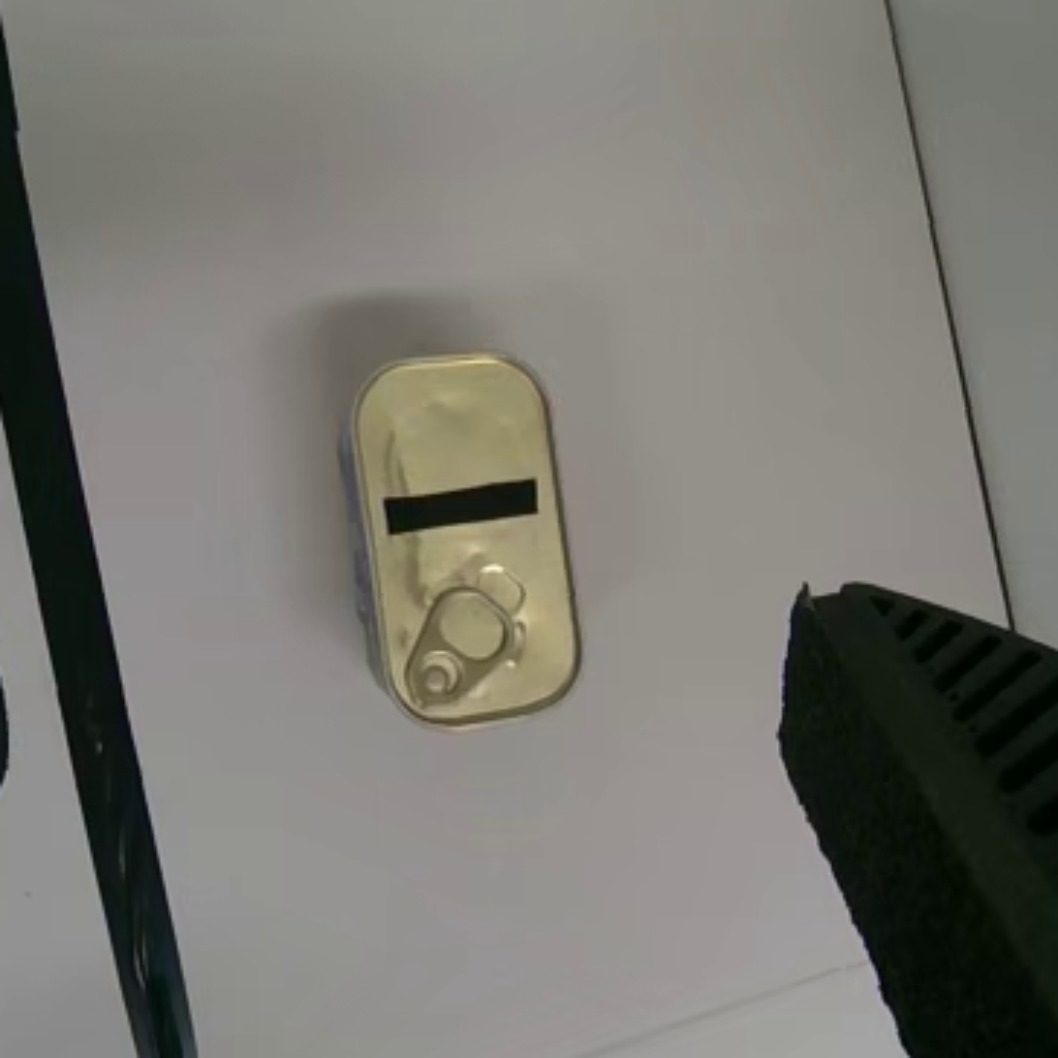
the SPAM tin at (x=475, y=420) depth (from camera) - 31.6 cm
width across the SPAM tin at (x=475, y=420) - 5.8 cm
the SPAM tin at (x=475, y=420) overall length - 10.1 cm
